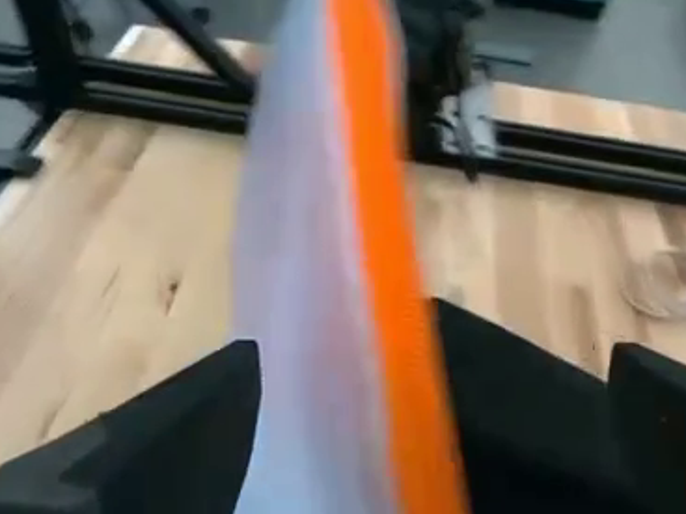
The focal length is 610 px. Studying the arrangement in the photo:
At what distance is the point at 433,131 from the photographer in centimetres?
60.8

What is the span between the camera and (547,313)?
508 millimetres

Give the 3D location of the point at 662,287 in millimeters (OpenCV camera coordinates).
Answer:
(295, 28, 534)

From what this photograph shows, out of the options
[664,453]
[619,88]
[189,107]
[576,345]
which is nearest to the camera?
[664,453]

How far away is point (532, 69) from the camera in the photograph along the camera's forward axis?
2.198m

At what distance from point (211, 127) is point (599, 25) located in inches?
93.49

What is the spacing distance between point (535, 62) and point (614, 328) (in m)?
1.978

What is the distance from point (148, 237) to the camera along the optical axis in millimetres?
535

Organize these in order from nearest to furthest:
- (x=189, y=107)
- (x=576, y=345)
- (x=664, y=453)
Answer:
(x=664, y=453), (x=576, y=345), (x=189, y=107)

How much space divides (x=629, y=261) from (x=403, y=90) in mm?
270

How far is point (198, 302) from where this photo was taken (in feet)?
1.610

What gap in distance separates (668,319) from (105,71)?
24.25 inches

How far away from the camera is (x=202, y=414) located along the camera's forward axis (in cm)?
7.9

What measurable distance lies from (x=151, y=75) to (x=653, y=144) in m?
0.575

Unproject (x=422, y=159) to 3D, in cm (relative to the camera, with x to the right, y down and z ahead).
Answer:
(8.3, -10.2, 62.6)

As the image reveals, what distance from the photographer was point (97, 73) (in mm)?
661

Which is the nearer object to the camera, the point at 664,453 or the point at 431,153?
the point at 664,453

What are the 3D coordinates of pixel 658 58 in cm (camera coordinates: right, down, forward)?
(128.0, -80.4, 235.9)

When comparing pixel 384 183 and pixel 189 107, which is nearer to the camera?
pixel 384 183

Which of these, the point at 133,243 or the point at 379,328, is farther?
the point at 133,243

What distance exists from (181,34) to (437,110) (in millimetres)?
251

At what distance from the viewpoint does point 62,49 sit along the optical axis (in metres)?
0.603

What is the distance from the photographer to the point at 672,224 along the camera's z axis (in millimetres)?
598
